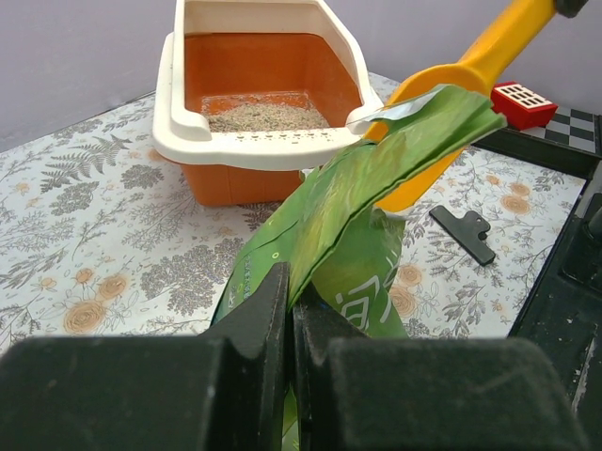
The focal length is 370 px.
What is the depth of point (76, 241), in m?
0.444
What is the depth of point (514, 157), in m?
0.601
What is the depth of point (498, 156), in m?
0.602
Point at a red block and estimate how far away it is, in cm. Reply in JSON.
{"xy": [520, 101], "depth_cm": 58.7}
